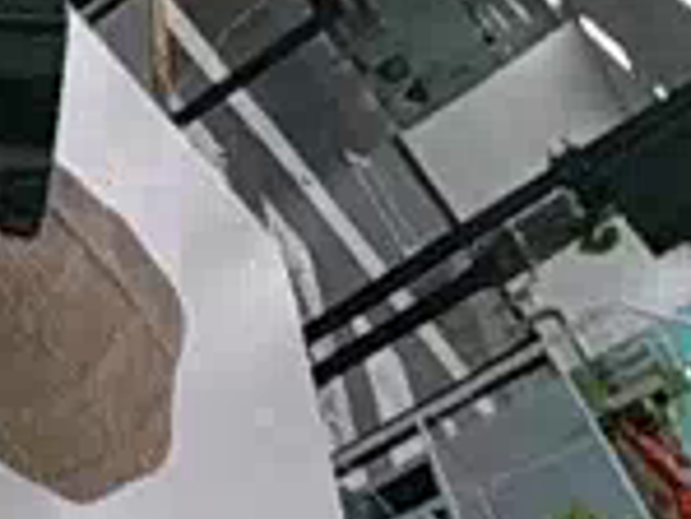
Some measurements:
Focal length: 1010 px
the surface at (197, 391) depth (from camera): 0.597 m.
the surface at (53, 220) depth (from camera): 0.257 m.
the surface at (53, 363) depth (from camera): 0.259 m.
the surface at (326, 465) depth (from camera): 0.732 m.
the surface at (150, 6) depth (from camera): 4.785 m.
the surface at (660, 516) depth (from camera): 1.627 m.
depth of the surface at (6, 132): 0.233 m.
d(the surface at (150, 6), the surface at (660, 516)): 3.823 m.
